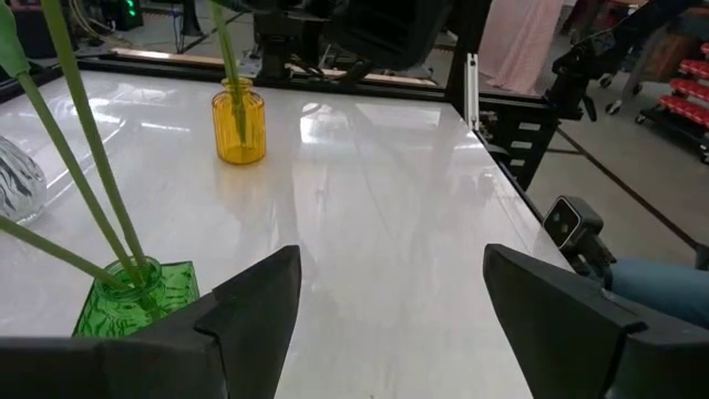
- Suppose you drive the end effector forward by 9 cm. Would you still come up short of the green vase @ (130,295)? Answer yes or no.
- No.
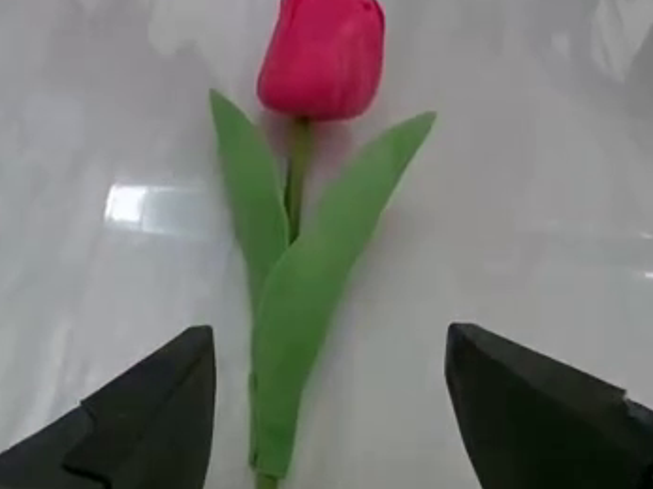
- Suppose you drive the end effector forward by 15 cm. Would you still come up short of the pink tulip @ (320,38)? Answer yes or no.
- No.
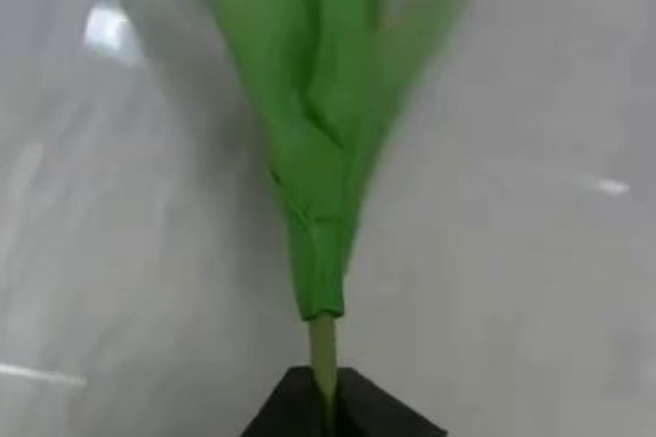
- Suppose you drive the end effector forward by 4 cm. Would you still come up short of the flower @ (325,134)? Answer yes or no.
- No.
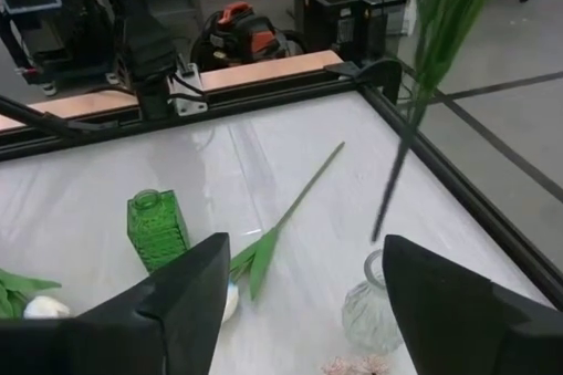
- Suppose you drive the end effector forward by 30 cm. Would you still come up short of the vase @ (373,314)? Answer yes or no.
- No.
